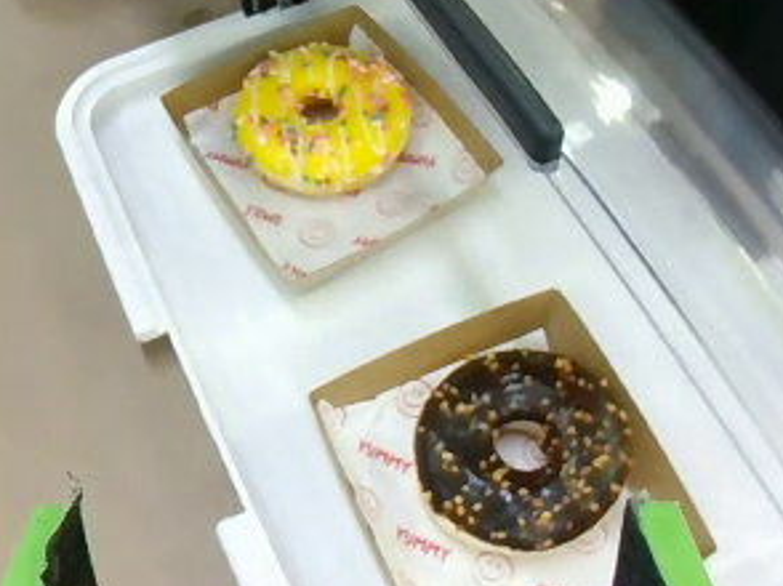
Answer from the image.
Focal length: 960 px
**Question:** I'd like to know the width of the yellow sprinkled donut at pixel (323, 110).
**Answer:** 9.3 cm

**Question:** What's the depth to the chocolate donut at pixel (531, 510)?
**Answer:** 38.4 cm

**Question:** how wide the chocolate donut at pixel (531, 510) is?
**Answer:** 9.2 cm

